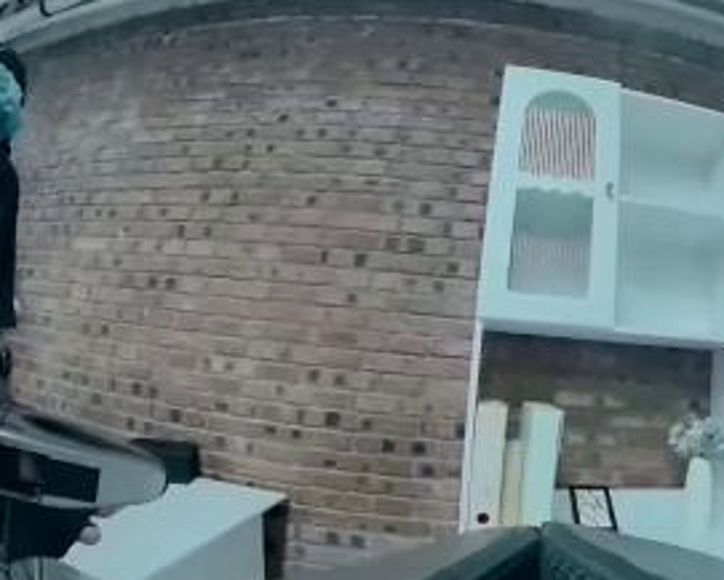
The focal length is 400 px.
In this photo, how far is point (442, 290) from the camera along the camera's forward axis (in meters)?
1.16

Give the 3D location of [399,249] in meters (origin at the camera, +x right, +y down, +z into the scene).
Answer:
(0.105, -0.118, 1.224)

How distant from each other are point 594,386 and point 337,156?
106.9cm

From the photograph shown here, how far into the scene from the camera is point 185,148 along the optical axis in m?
1.54

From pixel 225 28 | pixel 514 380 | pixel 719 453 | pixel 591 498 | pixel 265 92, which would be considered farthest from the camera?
pixel 225 28

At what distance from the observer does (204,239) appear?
1422 mm

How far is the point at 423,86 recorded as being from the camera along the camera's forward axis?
1.33 metres

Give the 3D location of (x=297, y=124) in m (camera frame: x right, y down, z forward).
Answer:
(-0.238, -0.551, 1.423)

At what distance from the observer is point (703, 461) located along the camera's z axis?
0.67m

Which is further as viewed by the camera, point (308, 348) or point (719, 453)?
point (308, 348)

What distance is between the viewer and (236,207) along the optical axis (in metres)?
1.41

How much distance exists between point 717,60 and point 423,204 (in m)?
1.33

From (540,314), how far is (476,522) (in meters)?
0.46

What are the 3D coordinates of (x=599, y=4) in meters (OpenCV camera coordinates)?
(0.792, -1.156, 1.223)

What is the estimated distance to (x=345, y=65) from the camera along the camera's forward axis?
56.55 inches

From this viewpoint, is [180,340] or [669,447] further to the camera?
[180,340]

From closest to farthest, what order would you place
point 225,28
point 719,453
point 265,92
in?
1. point 719,453
2. point 265,92
3. point 225,28

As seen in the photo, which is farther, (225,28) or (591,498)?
(225,28)

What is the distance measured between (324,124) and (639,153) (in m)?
1.02

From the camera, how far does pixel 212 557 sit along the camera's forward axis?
81.7cm

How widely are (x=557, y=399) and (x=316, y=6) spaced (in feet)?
5.61

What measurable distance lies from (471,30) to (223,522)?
1679 millimetres

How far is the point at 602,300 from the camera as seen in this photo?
29.03 inches
